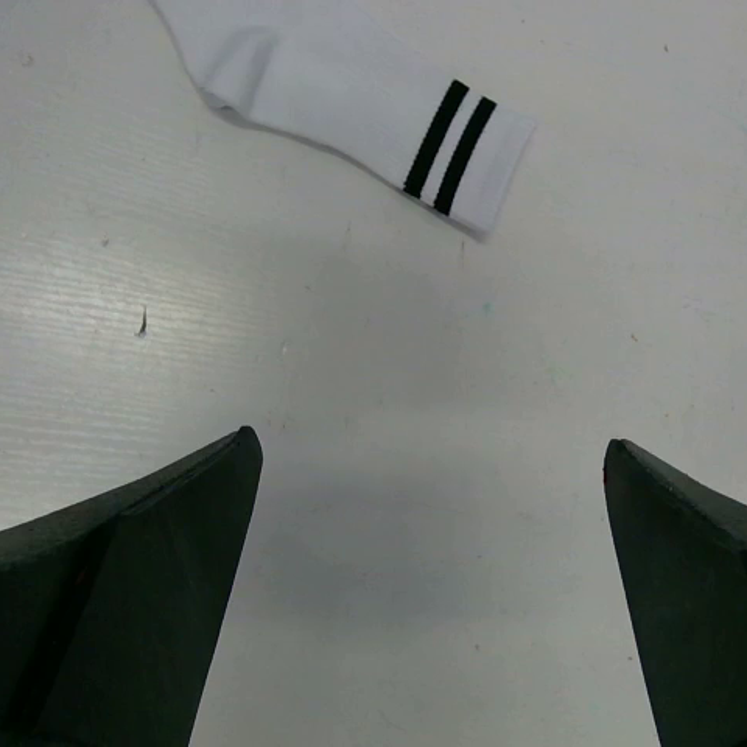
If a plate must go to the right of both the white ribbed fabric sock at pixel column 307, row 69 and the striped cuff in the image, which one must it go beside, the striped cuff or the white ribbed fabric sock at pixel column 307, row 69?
The striped cuff
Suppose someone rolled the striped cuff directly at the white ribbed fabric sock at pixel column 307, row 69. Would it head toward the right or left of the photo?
Left
